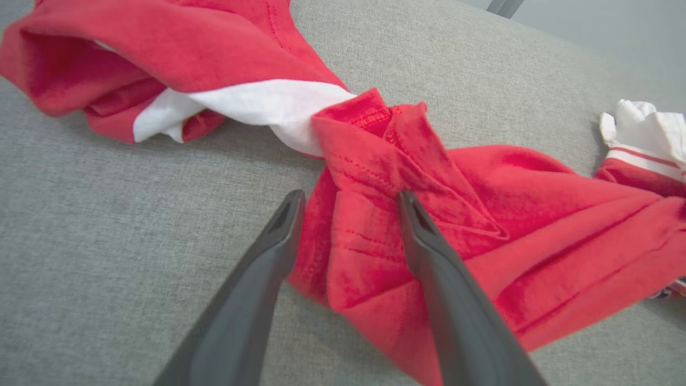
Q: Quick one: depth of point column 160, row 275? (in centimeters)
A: 11.1 cm.
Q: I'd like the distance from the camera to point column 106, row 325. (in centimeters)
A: 10.1 cm.
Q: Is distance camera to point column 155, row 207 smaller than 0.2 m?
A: Yes.
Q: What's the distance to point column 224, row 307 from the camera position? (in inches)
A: 2.4 in.
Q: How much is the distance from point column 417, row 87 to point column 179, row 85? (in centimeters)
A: 15.7 cm.
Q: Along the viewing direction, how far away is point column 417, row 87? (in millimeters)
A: 194 mm.
